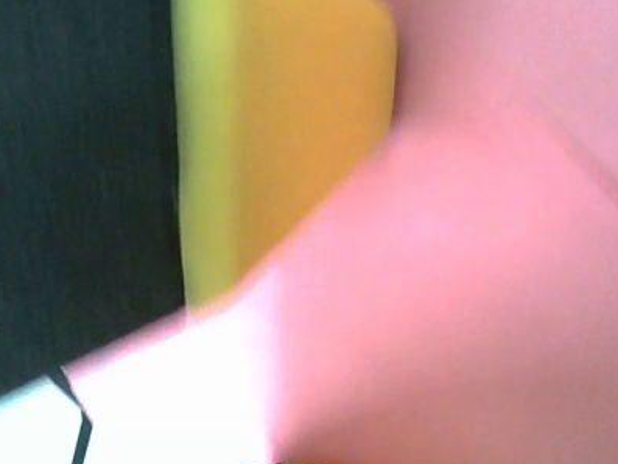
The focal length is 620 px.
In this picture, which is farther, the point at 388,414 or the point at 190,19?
the point at 388,414

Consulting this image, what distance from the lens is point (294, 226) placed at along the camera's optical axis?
2.41 inches

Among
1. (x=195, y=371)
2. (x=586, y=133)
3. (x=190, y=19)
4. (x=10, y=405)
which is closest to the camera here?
(x=190, y=19)

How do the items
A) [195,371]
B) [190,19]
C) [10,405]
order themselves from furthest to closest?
[10,405] → [195,371] → [190,19]

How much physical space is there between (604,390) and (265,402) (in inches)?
1.88

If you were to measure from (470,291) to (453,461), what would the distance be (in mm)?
23

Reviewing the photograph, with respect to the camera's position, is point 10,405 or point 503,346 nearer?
point 503,346

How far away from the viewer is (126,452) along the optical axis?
11.2 cm

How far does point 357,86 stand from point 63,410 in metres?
0.094

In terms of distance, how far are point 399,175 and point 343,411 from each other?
3.4cm

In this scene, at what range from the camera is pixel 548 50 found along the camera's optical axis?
71 millimetres

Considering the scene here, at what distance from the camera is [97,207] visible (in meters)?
0.049

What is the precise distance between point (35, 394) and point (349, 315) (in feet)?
0.261

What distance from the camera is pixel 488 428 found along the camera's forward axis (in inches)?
3.03

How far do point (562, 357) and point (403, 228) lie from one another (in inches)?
0.96

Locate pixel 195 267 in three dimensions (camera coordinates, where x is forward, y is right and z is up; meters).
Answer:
(0.054, -0.010, -0.003)

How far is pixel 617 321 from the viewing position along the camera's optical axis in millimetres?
69

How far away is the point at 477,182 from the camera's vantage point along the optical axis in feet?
0.250

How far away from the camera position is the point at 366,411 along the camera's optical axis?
0.086m

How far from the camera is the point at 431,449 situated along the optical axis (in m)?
0.081

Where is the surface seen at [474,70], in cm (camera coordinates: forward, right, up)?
(7.6, 1.9, 1.9)

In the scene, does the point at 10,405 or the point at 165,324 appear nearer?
the point at 165,324

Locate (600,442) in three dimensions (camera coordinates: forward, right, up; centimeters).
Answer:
(7.1, 3.3, -2.4)
